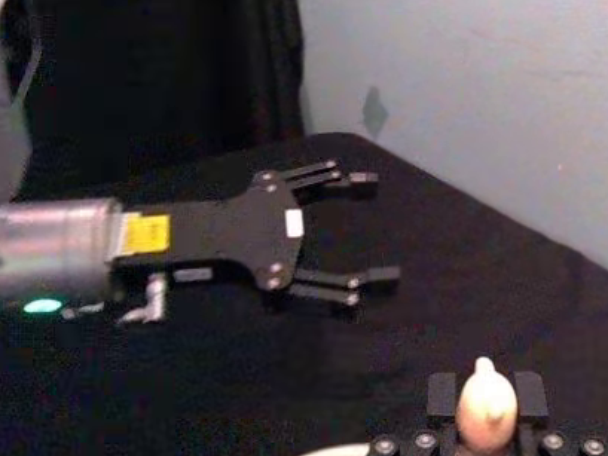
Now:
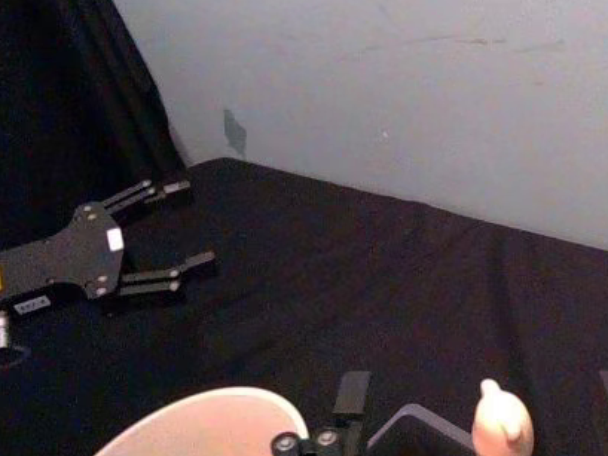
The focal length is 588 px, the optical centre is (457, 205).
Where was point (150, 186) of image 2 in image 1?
[334, 168]
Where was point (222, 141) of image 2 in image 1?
[355, 116]
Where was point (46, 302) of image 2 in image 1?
[207, 275]
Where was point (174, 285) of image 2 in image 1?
[352, 299]
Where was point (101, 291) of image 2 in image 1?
[274, 283]
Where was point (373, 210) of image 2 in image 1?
[521, 243]
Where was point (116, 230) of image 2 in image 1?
[296, 213]
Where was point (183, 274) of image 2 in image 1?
[362, 286]
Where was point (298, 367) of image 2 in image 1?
hidden
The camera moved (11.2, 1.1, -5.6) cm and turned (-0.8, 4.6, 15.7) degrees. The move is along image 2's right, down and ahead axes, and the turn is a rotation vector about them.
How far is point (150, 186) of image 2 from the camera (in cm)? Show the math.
Match in image 1: (334, 168)
Lens distortion: small
With the camera's turn undone = (334, 168) rotated by (0.8, -4.6, -15.7) degrees = (278, 201)
Parallax in x = 278 − 150 = 128 px
Pixels from centre = 278 − 457 = -179 px
Depth = (focal length × move right − pixels from centre × move ahead) ÷ parallax = (588 × 11.2 − (-179) × (-5.6)) ÷ 128 = (6585.6 − 1002.4) ÷ 128 = 5583.2 ÷ 128 = 43.6 cm
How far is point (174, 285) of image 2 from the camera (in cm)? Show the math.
Match in image 1: (352, 299)
Lens distortion: small
With the camera's turn undone = (352, 299) rotated by (0.8, -4.6, -15.7) degrees = (332, 324)
Parallax in x = 332 − 174 = 158 px
Pixels from centre = 332 − 457 = -125 px
Depth = (focal length × move right − pixels from centre × move ahead) ÷ parallax = (588 × 11.2 − (-125) × (-5.6)) ÷ 158 = (6585.6 − 700) ÷ 158 = 5885.6 ÷ 158 = 37.3 cm
